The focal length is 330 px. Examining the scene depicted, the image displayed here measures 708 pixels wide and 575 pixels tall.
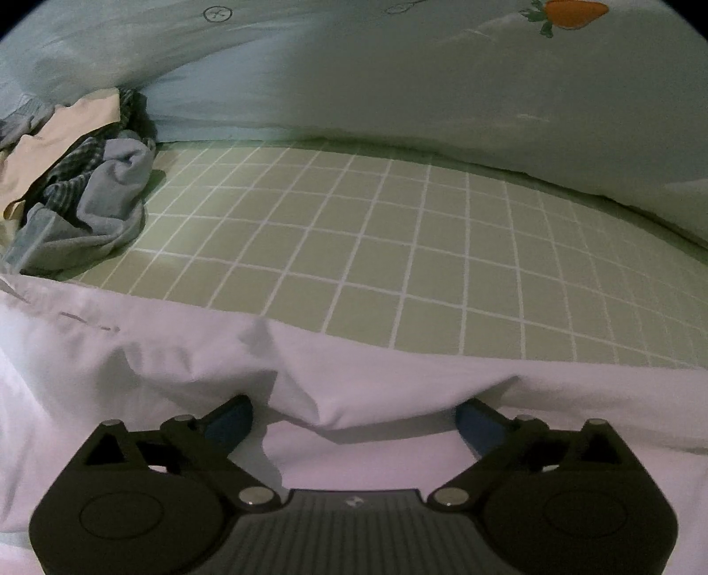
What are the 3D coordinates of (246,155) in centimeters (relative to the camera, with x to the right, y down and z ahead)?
(-11.6, -18.1, 31.9)

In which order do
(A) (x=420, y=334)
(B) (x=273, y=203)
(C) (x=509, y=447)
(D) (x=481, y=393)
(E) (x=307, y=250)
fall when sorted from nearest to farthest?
(C) (x=509, y=447) → (D) (x=481, y=393) → (A) (x=420, y=334) → (E) (x=307, y=250) → (B) (x=273, y=203)

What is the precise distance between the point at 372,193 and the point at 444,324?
0.138 metres

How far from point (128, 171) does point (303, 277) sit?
0.235 metres

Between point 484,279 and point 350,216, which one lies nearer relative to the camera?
point 484,279

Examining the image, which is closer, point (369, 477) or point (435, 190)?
point (369, 477)

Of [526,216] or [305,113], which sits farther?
[305,113]

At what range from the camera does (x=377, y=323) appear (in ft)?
0.611

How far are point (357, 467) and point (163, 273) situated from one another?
0.630 feet

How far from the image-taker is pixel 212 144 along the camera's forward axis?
347mm

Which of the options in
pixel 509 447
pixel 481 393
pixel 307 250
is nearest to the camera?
pixel 509 447

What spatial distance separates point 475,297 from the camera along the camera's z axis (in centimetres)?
19.6

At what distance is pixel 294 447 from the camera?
0.441 feet

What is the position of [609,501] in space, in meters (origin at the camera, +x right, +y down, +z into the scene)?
(0.054, 0.038, 0.045)

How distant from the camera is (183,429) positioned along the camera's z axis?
0.283 feet

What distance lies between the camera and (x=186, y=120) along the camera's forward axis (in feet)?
1.095

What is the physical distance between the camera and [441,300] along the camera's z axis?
0.640 feet

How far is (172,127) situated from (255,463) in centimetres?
43.9

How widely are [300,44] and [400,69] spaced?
0.322 feet

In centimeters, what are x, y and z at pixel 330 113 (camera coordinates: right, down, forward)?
(-2.1, -20.9, 28.7)

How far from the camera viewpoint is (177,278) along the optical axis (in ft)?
0.698

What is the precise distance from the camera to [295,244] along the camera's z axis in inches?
8.91

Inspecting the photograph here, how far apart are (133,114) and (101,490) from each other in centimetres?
49.1
